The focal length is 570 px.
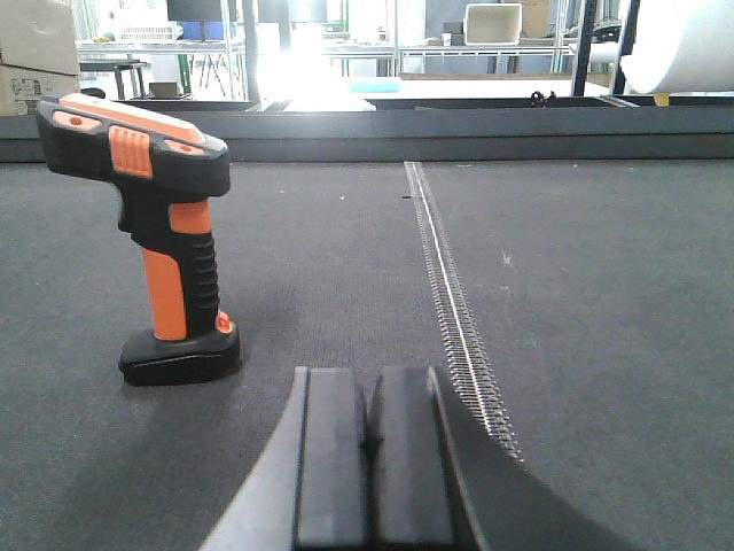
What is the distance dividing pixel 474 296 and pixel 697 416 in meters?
0.193

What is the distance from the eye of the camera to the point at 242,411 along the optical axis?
351 millimetres

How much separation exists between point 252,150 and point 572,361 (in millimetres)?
701

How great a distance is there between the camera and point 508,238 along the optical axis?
62.2cm

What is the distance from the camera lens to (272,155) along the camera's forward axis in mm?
964

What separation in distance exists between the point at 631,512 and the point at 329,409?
248 millimetres

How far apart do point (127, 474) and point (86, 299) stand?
24.0 cm

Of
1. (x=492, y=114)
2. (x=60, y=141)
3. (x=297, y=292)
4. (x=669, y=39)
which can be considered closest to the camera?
(x=60, y=141)

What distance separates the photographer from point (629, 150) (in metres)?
0.944

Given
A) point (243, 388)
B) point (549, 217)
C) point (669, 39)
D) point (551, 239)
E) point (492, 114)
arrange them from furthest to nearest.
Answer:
point (669, 39), point (492, 114), point (549, 217), point (551, 239), point (243, 388)

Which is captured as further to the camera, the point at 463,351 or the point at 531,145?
the point at 531,145

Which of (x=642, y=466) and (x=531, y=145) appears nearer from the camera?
(x=642, y=466)

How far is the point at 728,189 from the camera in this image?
775 millimetres

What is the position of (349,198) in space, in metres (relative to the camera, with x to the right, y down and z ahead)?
(-0.022, -0.081, 0.768)

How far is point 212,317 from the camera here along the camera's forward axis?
380mm

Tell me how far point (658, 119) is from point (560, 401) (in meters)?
0.733

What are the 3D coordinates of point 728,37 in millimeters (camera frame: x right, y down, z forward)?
(829, -503, 1301)

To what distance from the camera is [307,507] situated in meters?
0.076

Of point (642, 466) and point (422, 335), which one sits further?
point (422, 335)

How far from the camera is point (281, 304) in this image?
0.485 m

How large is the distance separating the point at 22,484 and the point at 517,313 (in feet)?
1.161

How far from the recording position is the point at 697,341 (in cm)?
42.3

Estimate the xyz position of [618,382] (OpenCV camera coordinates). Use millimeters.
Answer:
(168, 83, 378)
